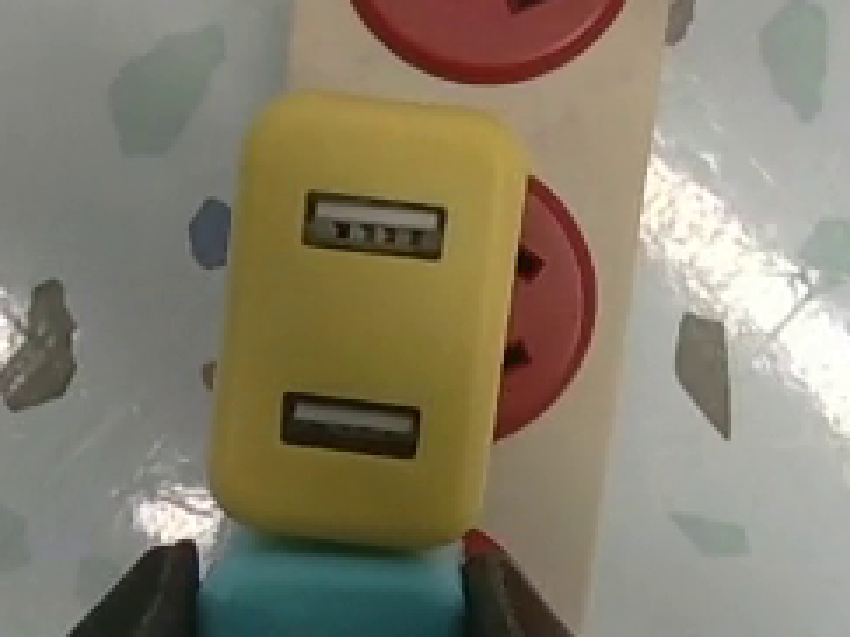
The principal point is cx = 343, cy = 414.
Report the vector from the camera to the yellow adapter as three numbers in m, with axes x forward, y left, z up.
(0.119, -0.003, 0.018)
